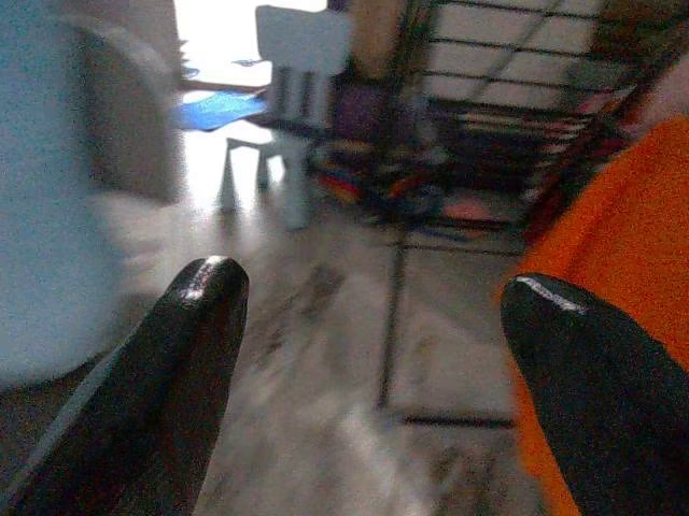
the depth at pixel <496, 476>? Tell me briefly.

83.7 cm, roughly.

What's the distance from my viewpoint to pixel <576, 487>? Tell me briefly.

It's about 7.3 cm away.

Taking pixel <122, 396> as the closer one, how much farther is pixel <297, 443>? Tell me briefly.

Just about 78.4 cm.

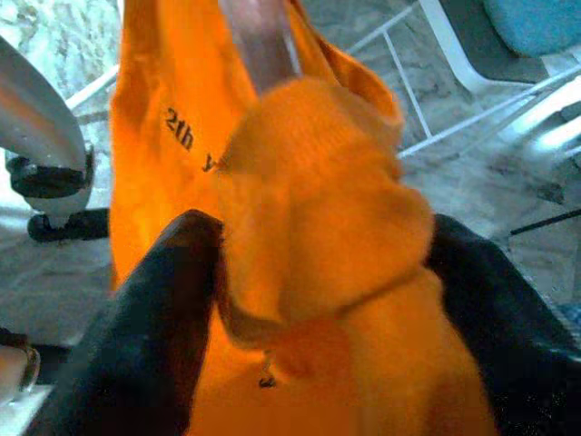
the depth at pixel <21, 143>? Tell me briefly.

39.8 cm, roughly.

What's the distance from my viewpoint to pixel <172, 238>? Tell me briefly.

It's about 7.7 cm away.

